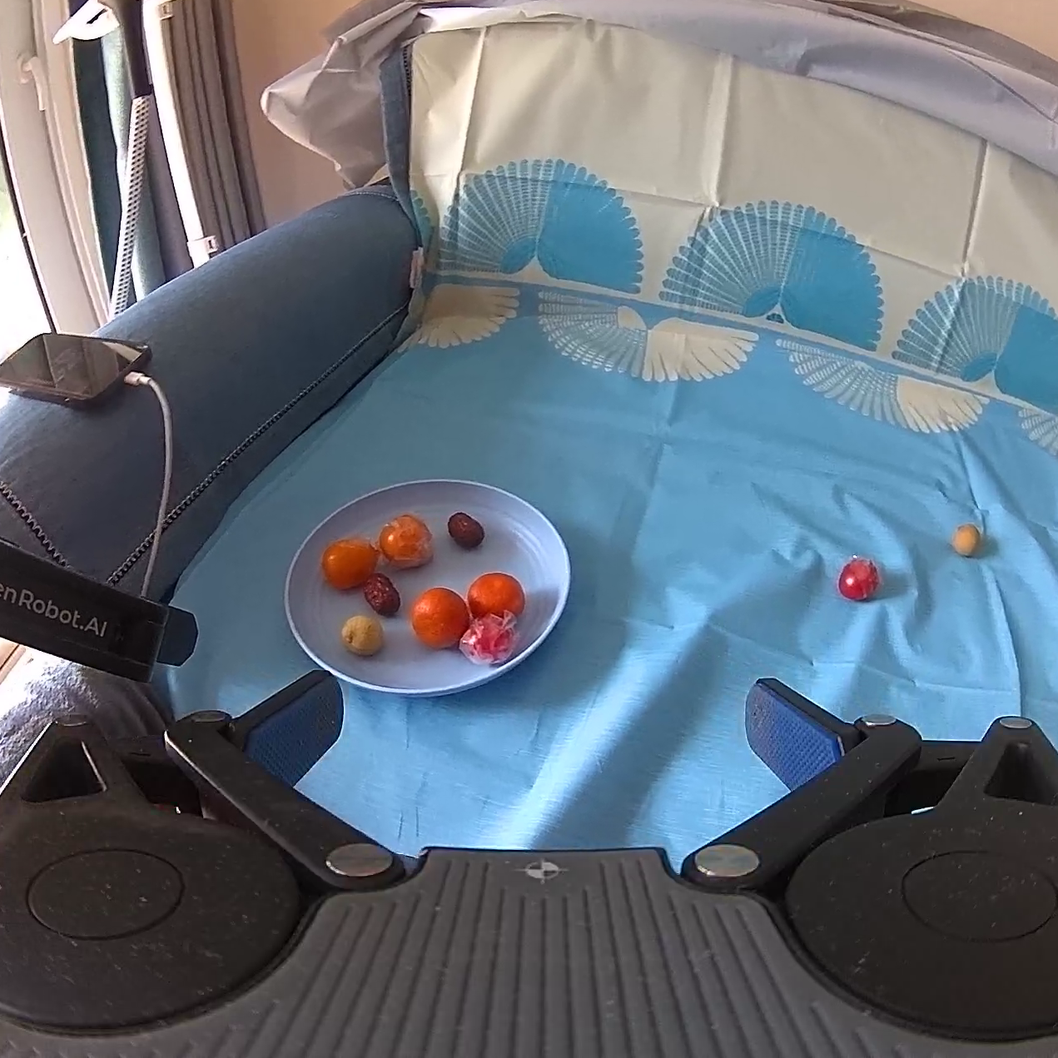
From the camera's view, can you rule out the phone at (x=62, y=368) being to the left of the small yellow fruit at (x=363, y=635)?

no

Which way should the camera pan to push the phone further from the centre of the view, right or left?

right

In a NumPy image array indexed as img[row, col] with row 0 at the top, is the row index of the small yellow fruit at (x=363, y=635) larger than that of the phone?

yes

